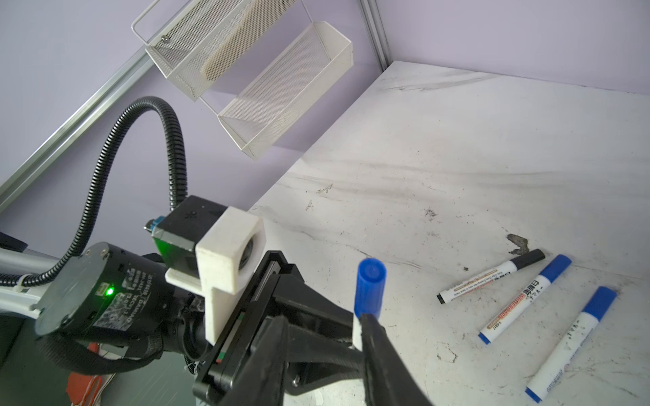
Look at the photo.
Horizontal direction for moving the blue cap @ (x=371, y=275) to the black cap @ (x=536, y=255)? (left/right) right
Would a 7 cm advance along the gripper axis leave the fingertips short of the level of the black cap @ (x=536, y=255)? yes
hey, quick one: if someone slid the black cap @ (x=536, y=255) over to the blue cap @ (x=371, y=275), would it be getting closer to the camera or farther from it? closer
